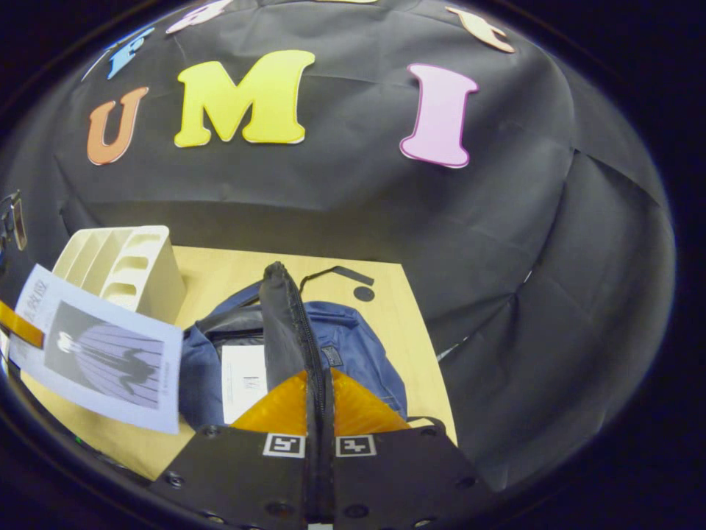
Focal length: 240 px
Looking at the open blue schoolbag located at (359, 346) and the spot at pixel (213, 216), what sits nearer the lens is the open blue schoolbag located at (359, 346).
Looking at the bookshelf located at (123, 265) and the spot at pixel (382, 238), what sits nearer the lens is the bookshelf located at (123, 265).
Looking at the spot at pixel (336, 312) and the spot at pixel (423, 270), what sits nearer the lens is the spot at pixel (336, 312).
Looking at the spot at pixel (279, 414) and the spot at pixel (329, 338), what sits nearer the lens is the spot at pixel (279, 414).
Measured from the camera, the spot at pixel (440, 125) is 442 millimetres away.
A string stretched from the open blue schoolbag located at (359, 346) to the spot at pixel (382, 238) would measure 365 millimetres.
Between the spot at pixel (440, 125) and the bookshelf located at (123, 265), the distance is 763 millimetres.
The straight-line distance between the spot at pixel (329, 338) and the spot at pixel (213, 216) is 497 millimetres.
